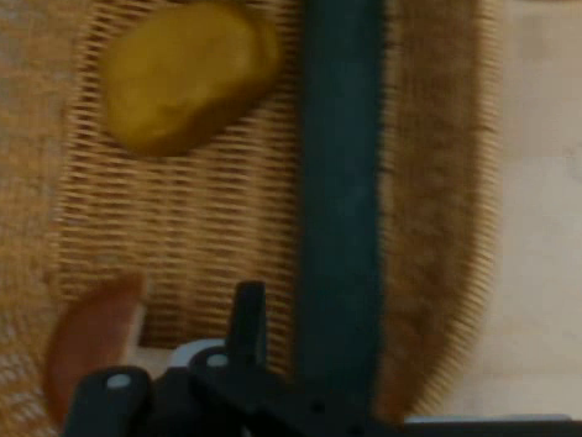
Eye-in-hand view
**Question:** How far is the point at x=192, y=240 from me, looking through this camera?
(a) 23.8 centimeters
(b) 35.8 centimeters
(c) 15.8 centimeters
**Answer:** (b) 35.8 centimeters

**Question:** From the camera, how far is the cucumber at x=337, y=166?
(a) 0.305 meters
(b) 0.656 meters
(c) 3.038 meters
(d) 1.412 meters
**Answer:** (a) 0.305 meters

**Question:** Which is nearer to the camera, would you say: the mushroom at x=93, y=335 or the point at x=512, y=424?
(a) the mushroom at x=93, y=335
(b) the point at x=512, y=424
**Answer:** (b) the point at x=512, y=424

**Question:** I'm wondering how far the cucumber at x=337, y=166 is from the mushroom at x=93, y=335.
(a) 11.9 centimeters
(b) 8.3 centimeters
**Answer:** (a) 11.9 centimeters

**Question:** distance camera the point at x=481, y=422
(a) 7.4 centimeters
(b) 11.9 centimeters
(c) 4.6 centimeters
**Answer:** (b) 11.9 centimeters

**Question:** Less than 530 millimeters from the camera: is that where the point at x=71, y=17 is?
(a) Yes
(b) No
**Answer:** (a) Yes

